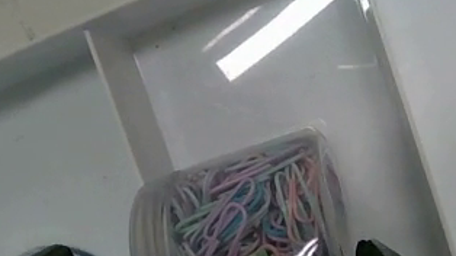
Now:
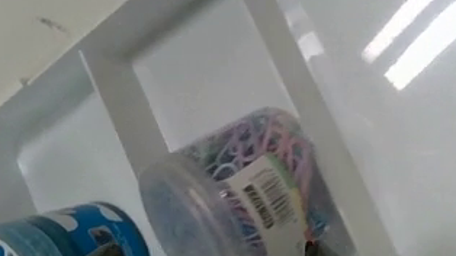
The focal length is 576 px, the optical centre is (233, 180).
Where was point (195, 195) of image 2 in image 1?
moved
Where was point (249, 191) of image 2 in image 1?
moved
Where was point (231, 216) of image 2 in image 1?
moved
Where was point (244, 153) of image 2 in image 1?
moved
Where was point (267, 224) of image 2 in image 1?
moved
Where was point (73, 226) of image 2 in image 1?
out of view
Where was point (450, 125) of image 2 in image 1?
out of view
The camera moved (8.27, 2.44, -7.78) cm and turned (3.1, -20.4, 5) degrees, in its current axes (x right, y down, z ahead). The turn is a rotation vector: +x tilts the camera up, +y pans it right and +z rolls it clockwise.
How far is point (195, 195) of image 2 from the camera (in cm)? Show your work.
In image 1: it moved, so can't triangulate
Depth by eye ≈ 18.3 cm
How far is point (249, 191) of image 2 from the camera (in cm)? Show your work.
In image 1: it moved, so can't triangulate
Depth by eye ≈ 18.5 cm
